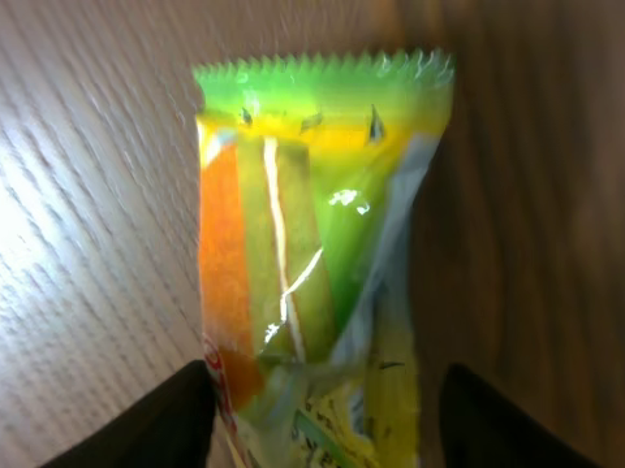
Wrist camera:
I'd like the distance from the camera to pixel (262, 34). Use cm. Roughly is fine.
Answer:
Around 10 cm
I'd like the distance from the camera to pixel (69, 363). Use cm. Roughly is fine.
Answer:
Around 11 cm
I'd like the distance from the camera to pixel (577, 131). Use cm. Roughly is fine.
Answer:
Around 12 cm
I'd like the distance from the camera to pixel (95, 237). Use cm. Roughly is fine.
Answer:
Around 10 cm
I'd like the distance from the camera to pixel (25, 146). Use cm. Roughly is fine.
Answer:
Around 9 cm
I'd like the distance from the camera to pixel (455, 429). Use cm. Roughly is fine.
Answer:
Around 8 cm
